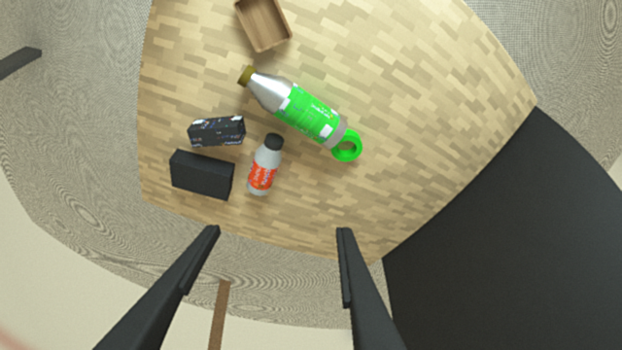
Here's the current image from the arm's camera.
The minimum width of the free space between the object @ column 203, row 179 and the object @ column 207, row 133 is 0.04 metres.
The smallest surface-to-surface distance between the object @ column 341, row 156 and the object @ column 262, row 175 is 0.07 metres.
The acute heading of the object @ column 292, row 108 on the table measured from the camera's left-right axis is 37 degrees.
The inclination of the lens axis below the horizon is 49 degrees.
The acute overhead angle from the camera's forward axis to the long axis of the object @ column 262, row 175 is 23 degrees.
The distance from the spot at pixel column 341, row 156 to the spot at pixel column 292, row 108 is 0.13 metres.
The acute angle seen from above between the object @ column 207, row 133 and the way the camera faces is 89 degrees.
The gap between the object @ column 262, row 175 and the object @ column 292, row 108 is 0.03 metres.
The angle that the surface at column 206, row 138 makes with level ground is 0 degrees.
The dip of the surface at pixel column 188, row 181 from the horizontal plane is 0 degrees.
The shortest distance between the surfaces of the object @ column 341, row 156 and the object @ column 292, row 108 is 0.01 metres.
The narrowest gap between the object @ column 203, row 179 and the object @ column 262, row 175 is 0.03 metres.
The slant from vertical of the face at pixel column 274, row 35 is 89 degrees.
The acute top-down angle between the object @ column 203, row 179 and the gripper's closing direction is 21 degrees.
